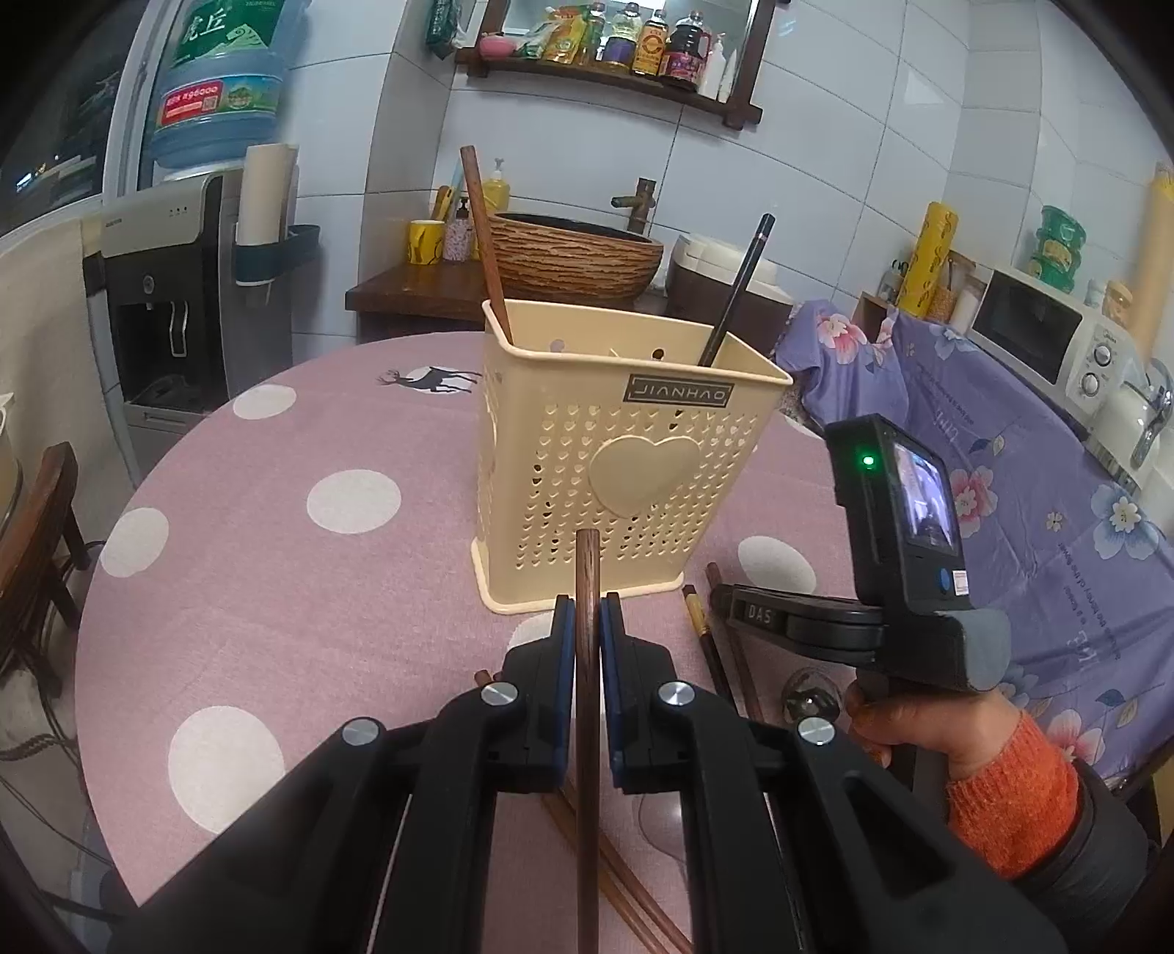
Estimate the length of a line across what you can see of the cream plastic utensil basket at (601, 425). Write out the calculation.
True size ≈ 16.6 cm
Opposite edges: (626, 595), (639, 313)
Size in pixels = √((639 - 626)² + (595 - 313)²) = 282 px
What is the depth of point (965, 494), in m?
0.67
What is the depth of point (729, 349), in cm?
24.1
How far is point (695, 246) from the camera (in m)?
0.69
